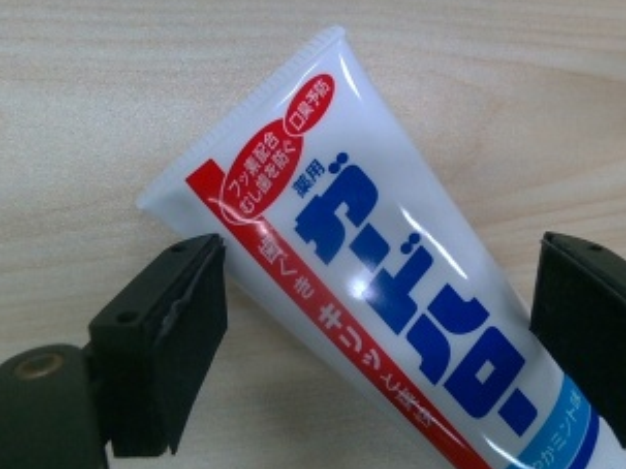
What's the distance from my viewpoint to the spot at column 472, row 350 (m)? 0.085 metres
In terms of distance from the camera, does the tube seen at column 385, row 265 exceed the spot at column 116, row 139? no
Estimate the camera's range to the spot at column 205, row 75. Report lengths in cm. 10.9 centimetres
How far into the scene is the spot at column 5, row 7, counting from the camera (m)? 0.100 metres
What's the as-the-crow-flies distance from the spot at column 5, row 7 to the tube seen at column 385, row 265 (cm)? 9.9 centimetres
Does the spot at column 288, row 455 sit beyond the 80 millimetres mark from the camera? yes
